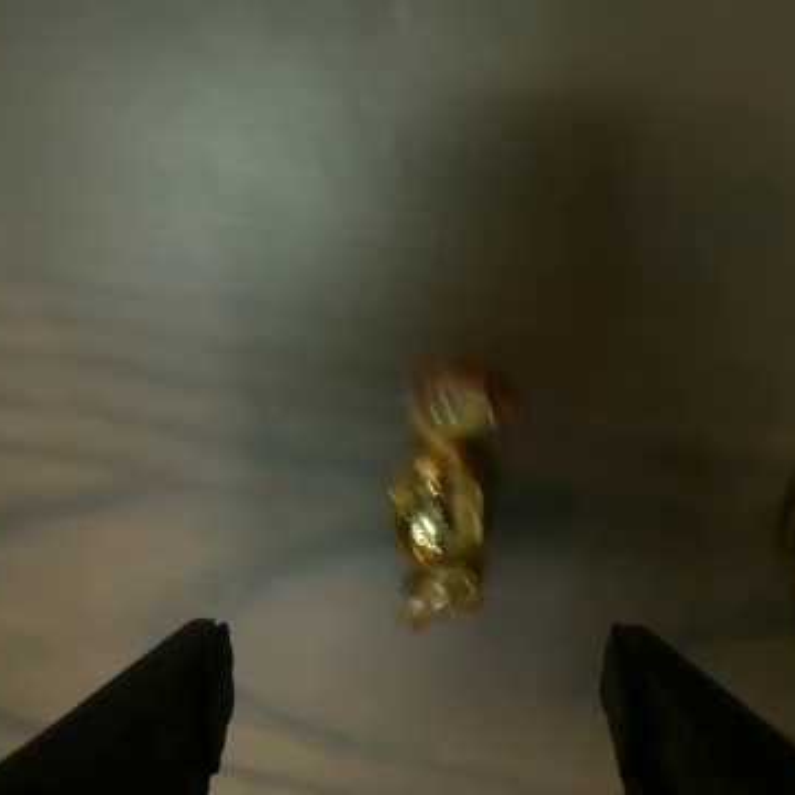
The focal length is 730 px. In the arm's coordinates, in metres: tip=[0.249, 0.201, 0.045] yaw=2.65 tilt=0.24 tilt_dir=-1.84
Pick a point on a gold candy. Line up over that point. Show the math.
Gold candy: pixel (442, 497)
Spot straight below the gripper: (444, 493)
Offset right in the image ≈ -0.001 m
Offset up in the image ≈ 0.000 m
Image right, in the arm's axes = (cos(yaw), sin(yaw)) = (cos(2.65), sin(2.65)) = (-0.882, 0.472)
Image up, in the arm's axes = (-sin(yaw), cos(yaw)) = (-0.472, -0.882)
Move = offset right × image right + offset up × image up = -0.001 × (-0.882, 0.472) + 0.000 × (-0.472, -0.882) = (0.001, 0.000) m
Target = tip + move = (0.249, 0.201) + (0.001, 0.000) = (0.250, 0.201) m
Length of the move = √(0.001² + 0.000²) = 0.001 m
Lined up already (within 0.02 m)? 0.001 < 0.02, so yes
